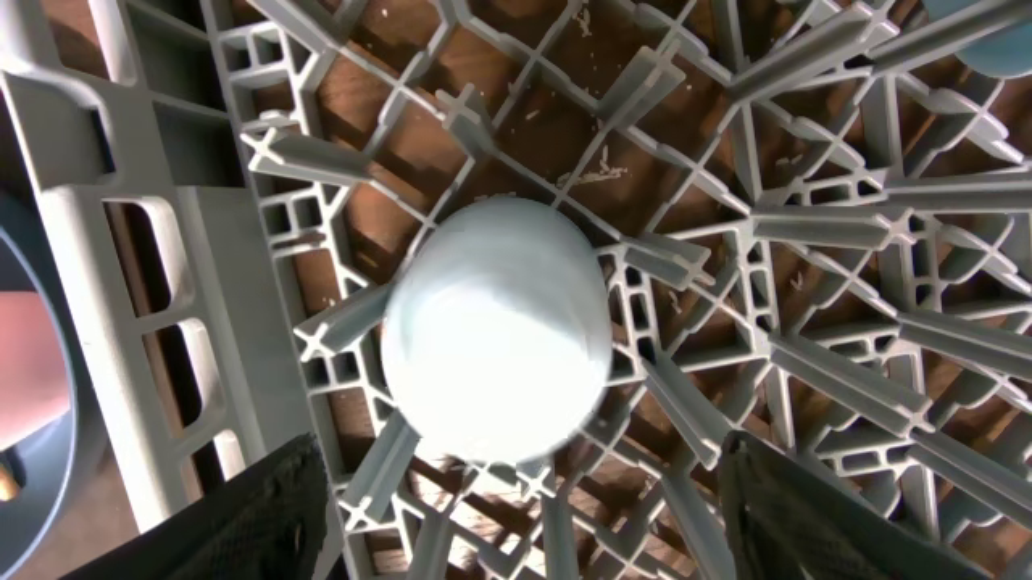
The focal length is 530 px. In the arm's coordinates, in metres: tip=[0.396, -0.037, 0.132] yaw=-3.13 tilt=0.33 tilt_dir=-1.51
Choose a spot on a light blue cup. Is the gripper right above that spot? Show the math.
Light blue cup: at (997, 55)
Spot straight below the gripper: (513, 424)
Error right in the image ≈ 0.143 m
Error up in the image ≈ 0.098 m
Image right, in the arm's axes = (cos(yaw), sin(yaw)) = (cos(-3.13), sin(-3.13)) = (-1.000, -0.012)
Image up, in the arm's axes = (-sin(yaw), cos(yaw)) = (0.012, -1.000)
Move = error right × image right + error up × image up = 0.143 × (-1.000, -0.012) + 0.098 × (0.012, -1.000) = (-0.142, -0.100) m
Target = tip + move = (0.396, -0.037) + (-0.142, -0.100) = (0.254, -0.137) m
Distance to move = √((-0.142)² + (-0.100)²) = 0.174 m
Lined up (within 0.02 m)? 0.174 ≥ 0.02, so no
